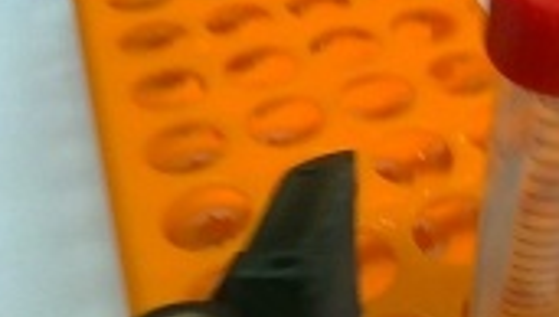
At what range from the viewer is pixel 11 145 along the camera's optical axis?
251 millimetres

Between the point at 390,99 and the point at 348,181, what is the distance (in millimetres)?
80

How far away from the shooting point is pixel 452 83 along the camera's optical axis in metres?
0.171

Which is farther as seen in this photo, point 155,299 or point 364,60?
point 364,60

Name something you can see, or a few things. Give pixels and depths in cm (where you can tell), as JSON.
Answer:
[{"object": "orange rack", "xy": [220, 4], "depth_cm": 20.7}, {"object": "red-capped clear tube", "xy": [541, 236]}]

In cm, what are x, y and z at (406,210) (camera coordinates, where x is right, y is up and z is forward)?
(2.6, -1.1, 14.3)

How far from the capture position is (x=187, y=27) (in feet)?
0.658

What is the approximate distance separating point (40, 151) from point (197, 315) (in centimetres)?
18.5

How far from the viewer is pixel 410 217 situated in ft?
0.467

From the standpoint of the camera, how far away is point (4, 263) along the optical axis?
0.214 meters

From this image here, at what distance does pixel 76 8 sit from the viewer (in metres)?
0.216

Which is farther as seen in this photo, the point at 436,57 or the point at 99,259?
the point at 99,259

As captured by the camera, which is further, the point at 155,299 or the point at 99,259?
the point at 99,259

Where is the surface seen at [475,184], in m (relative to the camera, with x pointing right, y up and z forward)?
(0.041, -0.005, 0.146)

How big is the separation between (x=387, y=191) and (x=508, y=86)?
0.233 feet

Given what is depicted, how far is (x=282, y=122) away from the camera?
0.171 metres

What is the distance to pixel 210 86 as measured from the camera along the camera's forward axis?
0.593ft

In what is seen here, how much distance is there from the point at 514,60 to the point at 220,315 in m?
0.040
